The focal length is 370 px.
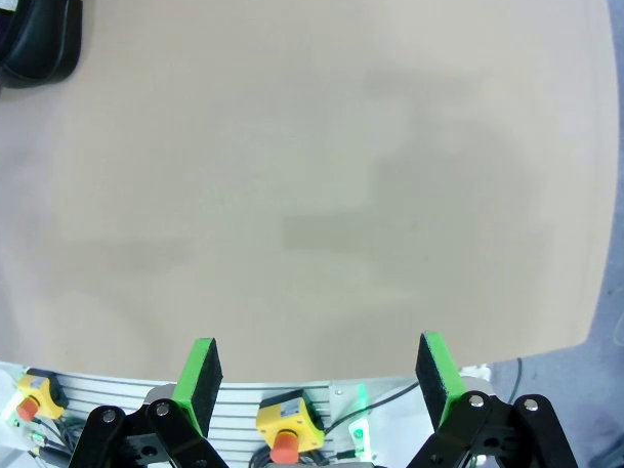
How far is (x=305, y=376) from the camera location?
0.34 meters

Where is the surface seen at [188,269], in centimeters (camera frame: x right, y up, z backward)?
(-10.9, -3.1, -31.3)

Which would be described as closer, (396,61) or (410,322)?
(396,61)

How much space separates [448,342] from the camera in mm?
328

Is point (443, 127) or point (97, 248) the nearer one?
point (443, 127)

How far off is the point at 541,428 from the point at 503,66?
272 millimetres

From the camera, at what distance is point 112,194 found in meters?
0.29

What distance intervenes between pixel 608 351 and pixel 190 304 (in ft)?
6.55

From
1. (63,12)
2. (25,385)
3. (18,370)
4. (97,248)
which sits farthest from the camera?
(18,370)

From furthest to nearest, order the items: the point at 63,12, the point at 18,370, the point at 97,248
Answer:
1. the point at 18,370
2. the point at 97,248
3. the point at 63,12

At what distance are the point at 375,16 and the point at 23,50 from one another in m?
0.27

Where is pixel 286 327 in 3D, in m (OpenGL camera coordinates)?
(-0.023, -0.084, -0.327)

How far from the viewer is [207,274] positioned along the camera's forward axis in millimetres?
314

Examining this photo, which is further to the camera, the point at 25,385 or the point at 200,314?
the point at 25,385

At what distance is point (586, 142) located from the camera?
0.863 feet

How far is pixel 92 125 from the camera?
0.903 feet

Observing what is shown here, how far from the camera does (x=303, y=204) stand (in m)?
0.29

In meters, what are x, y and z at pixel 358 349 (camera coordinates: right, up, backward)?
(0.043, -0.107, -0.333)

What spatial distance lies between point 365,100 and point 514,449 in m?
0.24

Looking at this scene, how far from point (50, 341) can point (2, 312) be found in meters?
0.09

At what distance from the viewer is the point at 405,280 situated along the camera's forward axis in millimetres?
309

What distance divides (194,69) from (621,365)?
226.5 centimetres

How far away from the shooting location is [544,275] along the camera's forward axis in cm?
30.4
